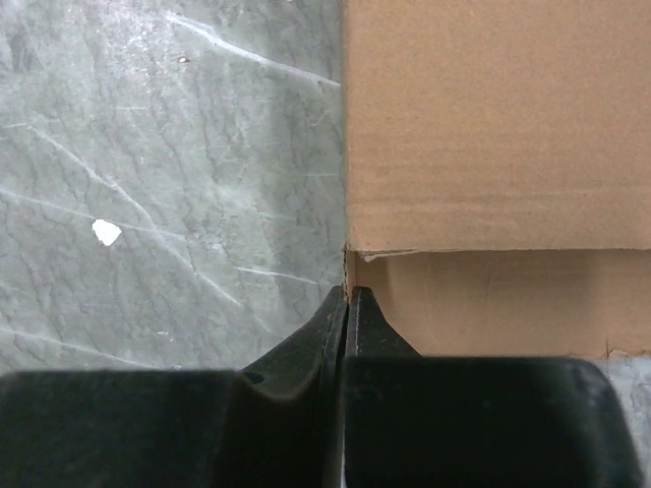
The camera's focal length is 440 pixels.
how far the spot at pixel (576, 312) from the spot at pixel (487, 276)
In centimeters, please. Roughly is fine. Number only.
4

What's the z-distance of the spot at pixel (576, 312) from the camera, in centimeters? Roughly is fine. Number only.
17

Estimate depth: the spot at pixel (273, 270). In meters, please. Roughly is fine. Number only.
0.18

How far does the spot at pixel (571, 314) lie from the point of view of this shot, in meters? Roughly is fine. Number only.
0.18

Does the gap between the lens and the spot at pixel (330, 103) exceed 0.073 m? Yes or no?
yes

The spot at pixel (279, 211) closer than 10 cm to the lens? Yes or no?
no

